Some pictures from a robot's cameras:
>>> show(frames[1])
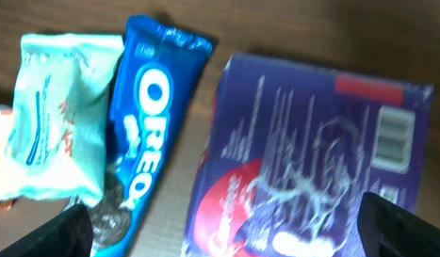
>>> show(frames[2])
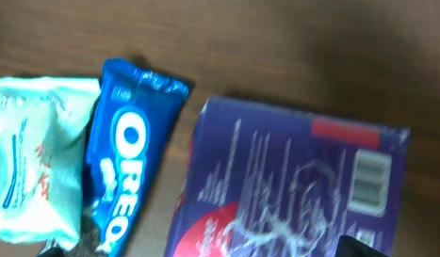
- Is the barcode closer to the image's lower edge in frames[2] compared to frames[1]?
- Yes.
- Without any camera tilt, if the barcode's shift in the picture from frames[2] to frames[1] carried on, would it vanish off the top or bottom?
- Top.
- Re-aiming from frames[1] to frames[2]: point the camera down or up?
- Up.
